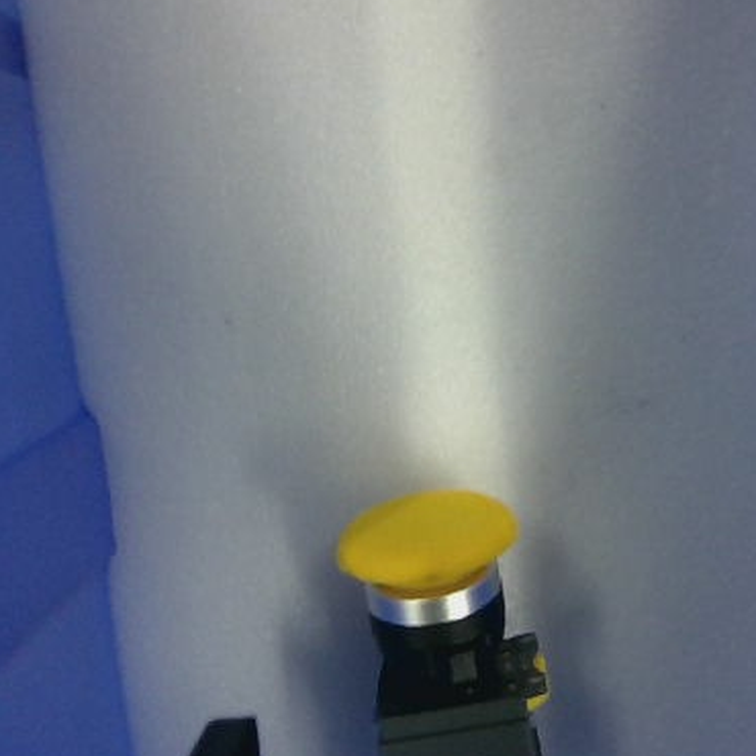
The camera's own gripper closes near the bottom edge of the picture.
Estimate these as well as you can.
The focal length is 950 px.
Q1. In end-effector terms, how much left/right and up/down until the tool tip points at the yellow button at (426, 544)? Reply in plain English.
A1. Move 22 mm to the left and 21 mm up.

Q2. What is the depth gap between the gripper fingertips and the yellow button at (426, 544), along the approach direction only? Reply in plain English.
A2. Something like 44 mm.

